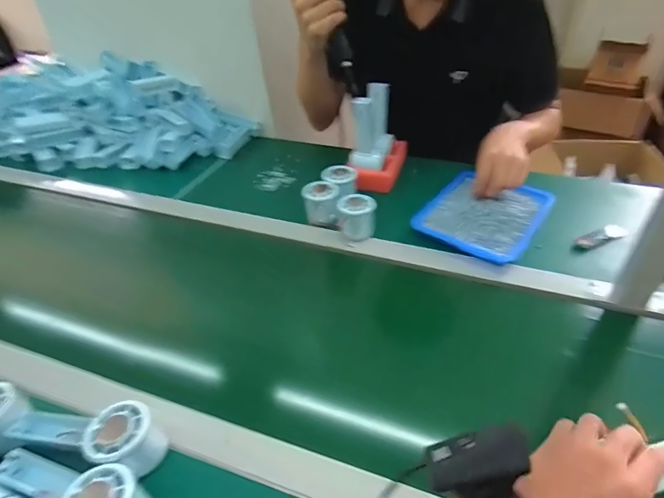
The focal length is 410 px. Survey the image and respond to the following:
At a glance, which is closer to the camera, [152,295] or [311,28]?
[311,28]

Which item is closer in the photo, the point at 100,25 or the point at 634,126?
the point at 100,25

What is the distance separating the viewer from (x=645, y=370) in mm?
542

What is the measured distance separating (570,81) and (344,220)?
225.7 centimetres

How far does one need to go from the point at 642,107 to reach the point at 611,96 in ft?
0.50

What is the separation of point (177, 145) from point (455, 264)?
670 millimetres

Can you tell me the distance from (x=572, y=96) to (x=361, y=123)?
5.922ft

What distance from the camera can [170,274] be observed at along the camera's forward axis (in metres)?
1.41

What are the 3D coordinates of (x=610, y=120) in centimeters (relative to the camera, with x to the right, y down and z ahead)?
(137.3, -63.1, 189.1)

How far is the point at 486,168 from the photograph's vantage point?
665mm

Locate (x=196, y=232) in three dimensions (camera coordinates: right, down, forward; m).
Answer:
(-0.426, -0.054, 1.342)

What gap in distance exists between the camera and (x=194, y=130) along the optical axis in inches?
37.35

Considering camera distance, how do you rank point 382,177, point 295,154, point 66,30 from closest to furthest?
point 382,177 < point 295,154 < point 66,30

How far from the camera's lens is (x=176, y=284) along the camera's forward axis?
143.5 centimetres

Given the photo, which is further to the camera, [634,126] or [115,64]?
[634,126]

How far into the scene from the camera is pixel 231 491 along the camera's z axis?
476 millimetres

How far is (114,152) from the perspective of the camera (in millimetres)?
968

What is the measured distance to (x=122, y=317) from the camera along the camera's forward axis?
142.1cm

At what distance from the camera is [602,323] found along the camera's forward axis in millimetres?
561

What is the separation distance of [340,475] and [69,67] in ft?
3.93

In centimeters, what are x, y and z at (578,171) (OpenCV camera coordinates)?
(96.7, -30.5, 151.8)

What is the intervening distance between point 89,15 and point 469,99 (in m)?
1.03

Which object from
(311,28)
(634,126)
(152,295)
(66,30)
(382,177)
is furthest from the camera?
(634,126)
